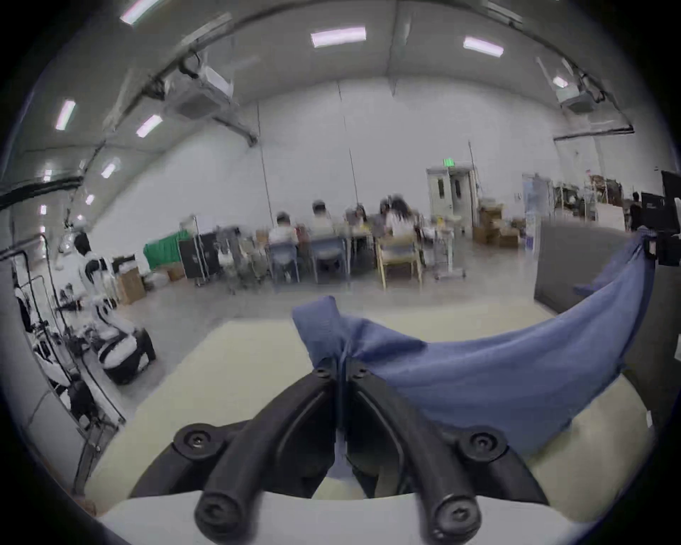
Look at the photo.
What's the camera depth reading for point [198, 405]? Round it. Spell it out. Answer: Fifty-two centimetres
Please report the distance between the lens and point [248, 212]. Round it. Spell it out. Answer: Five hundred sixty-four centimetres
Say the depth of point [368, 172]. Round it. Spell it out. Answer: Five hundred two centimetres
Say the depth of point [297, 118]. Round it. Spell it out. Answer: Four hundred sixty-seven centimetres
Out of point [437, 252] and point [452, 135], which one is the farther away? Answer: Point [452, 135]
